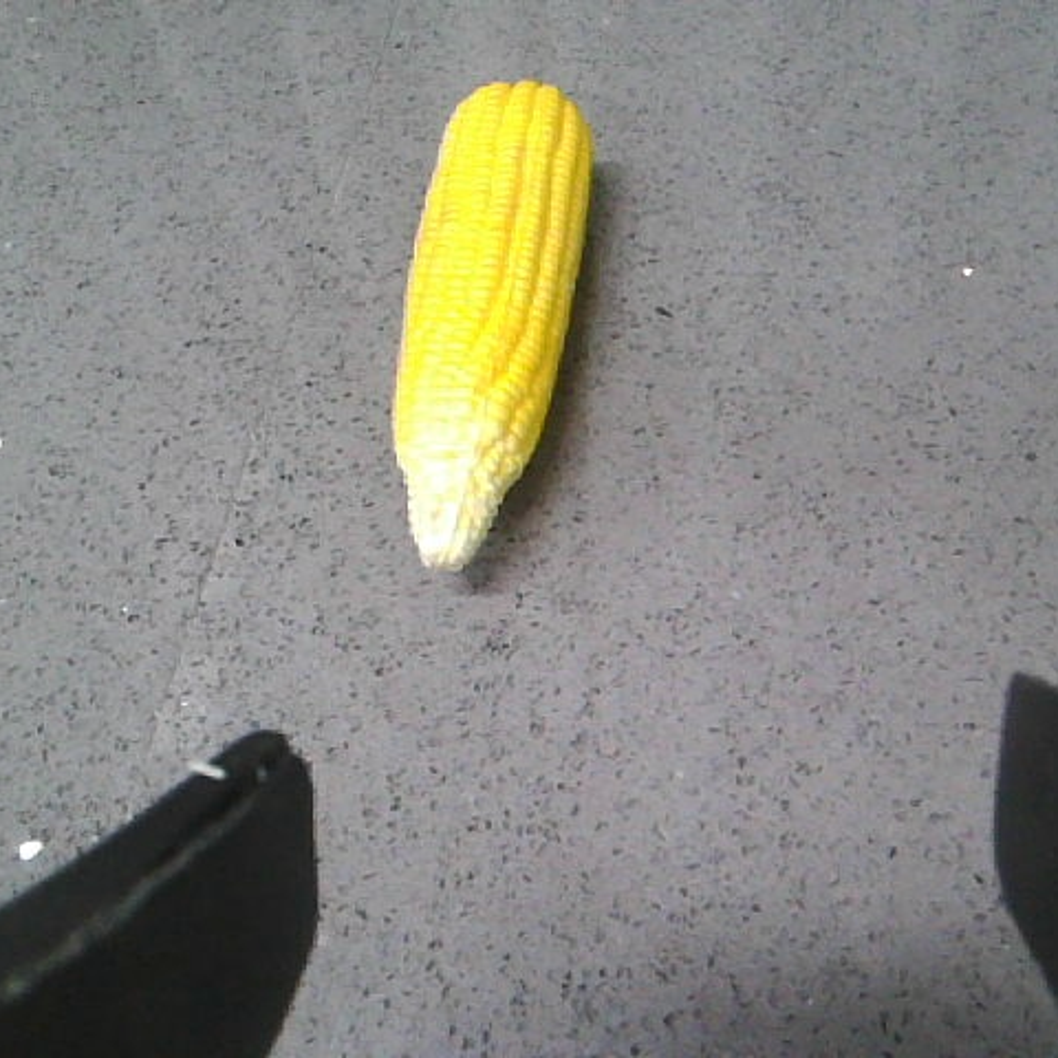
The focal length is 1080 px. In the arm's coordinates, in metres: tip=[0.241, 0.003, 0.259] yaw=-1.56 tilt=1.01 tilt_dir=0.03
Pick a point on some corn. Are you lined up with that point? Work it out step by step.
Corn: pixel (494, 305)
Where the gripper would land, going straight down: below the picture
Gap right in the picture ≈ -0.048 m
Gap up in the picture ≈ 0.185 m
Picture right, in the arm's axes = (cos(yaw), sin(yaw)) = (cos(-1.56), sin(-1.56)) = (0.011, -1.000)
Picture up, in the arm's axes = (-sin(yaw), cos(yaw)) = (1.000, 0.011)
Move = gap right * picture right + gap up * picture up = -0.048 * (0.011, -1.000) + 0.185 * (1.000, 0.011) = (0.184, 0.050) m
Target = tip + move = (0.241, 0.003) + (0.184, 0.050) = (0.425, 0.053) m
Distance to move = sqrt(0.184^2 + 0.050^2) = 0.191 m
Lined up (within 0.02 m)? 0.191 >= 0.02, so no
